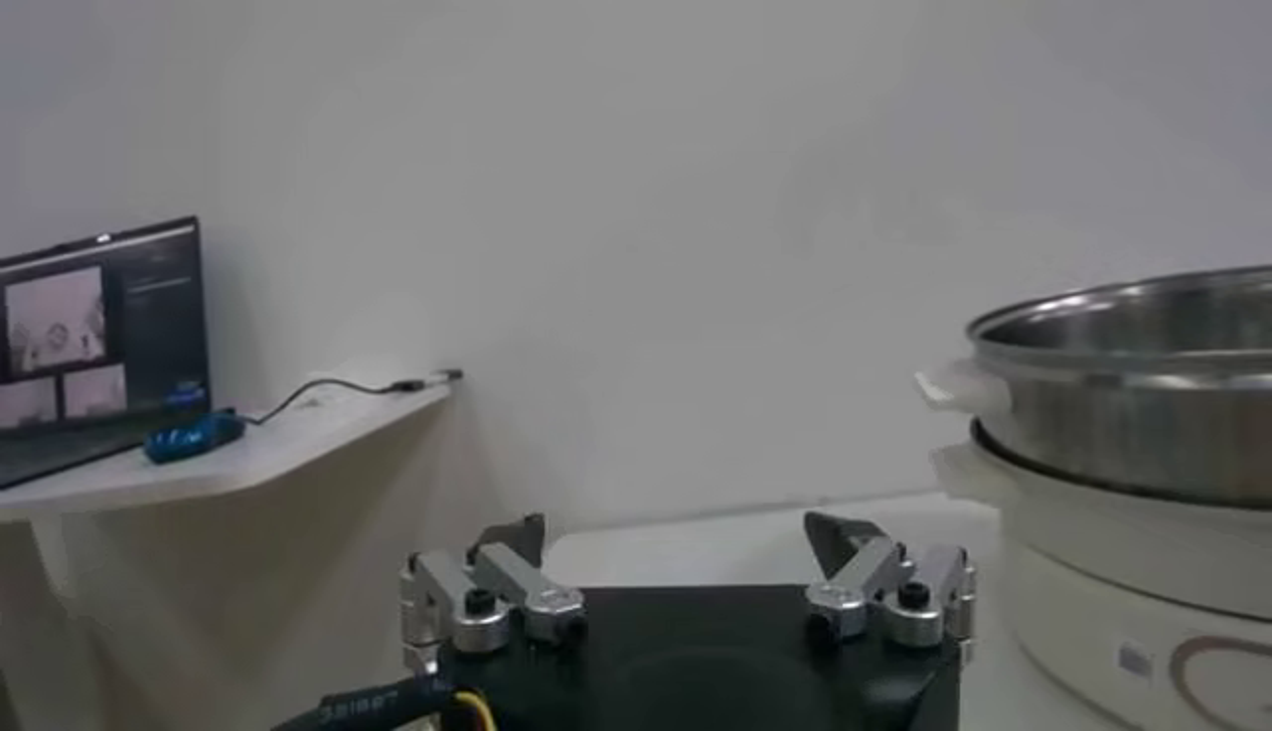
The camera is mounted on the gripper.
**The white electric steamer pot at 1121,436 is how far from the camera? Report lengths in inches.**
~12.8 inches

